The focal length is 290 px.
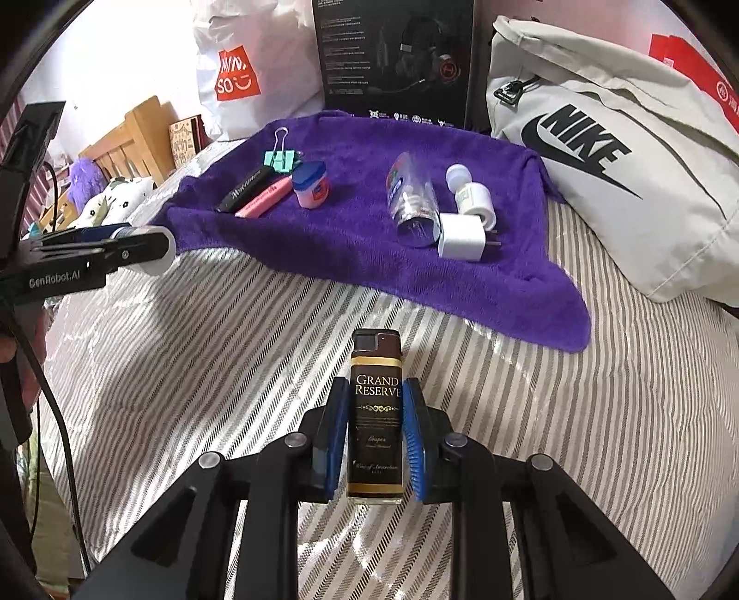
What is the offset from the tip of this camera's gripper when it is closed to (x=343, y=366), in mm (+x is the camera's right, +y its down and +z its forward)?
(-19, -7, 32)

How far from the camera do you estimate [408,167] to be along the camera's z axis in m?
0.20

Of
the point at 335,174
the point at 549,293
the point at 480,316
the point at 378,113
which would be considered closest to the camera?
the point at 549,293

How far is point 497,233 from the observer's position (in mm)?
206

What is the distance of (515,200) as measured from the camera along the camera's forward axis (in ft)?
0.73

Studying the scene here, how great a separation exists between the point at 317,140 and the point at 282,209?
0.14 m

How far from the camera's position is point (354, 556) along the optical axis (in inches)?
4.03

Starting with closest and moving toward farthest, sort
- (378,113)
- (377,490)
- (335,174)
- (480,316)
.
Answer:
(377,490) < (480,316) < (335,174) < (378,113)

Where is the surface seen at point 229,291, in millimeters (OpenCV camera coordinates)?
(-112, -17, 198)

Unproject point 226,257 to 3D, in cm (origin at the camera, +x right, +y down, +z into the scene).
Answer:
(-12.8, -4.9, 21.8)

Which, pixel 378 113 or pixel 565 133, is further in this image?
pixel 378 113

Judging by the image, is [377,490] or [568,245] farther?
[568,245]

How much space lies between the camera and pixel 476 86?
254 millimetres

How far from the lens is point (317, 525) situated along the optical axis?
0.368 feet

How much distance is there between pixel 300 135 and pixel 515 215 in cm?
27.2

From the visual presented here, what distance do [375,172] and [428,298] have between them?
164 millimetres

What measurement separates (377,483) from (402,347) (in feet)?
0.28

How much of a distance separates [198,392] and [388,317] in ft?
0.44

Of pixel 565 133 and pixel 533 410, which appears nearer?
pixel 533 410

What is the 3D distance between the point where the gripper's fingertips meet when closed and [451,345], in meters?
0.06

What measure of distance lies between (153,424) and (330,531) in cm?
13.7

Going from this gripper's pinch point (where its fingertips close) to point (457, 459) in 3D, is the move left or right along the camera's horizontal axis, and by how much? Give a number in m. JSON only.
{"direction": "right", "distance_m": 0.022}

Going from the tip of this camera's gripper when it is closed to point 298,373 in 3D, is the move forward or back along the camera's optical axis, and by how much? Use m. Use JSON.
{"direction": "forward", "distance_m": 0.030}

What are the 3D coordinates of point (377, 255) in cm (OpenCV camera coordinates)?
(0.1, -3.3, 16.0)

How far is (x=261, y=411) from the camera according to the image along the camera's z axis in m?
0.15

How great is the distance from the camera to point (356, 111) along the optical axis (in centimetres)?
33.7

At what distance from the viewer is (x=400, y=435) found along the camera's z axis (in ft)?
0.36
